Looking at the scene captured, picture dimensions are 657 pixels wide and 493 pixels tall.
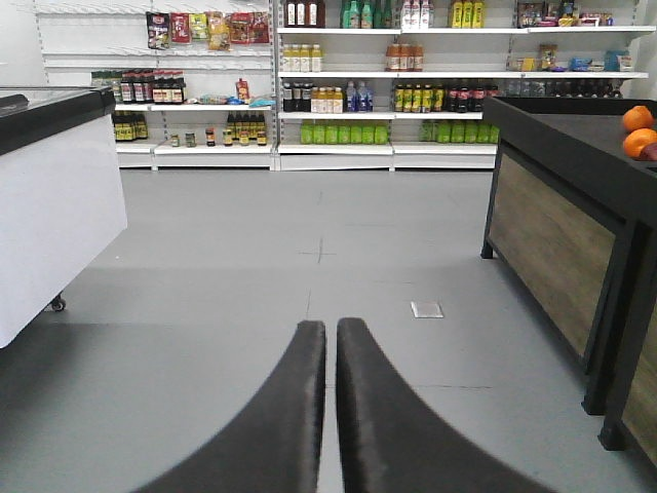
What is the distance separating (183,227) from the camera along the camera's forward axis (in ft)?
9.342

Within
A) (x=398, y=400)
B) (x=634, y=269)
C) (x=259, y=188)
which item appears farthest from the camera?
(x=259, y=188)

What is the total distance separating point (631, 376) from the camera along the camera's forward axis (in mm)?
1200

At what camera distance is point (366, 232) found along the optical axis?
2774 mm

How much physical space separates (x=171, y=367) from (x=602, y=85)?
3.773 meters

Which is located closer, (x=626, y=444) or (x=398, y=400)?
(x=398, y=400)

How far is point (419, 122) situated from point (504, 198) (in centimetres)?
206.6

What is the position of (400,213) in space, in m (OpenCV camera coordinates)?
(0.448, -0.102, 3.073)

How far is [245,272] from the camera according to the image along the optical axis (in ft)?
7.601

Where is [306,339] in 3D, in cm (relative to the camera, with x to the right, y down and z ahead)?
(-0.4, 2.3, 10.5)

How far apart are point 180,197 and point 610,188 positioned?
2673mm

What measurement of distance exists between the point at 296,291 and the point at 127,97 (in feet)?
8.555

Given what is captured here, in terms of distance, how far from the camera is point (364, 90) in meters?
3.880

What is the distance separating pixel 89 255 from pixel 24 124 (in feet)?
1.676

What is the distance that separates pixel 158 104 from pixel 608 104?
9.974 ft

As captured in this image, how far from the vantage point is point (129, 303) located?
206.3 cm

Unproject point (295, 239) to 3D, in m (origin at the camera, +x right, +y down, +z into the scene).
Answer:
(-0.167, 0.052, 2.679)

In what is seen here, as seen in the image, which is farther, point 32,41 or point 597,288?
point 32,41

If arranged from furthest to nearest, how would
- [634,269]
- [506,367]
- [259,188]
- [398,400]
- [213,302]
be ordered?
[259,188], [213,302], [506,367], [634,269], [398,400]

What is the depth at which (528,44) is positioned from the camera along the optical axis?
3.980 m

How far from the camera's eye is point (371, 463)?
65 mm

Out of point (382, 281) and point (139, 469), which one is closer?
point (139, 469)

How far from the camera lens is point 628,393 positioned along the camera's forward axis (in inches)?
47.78
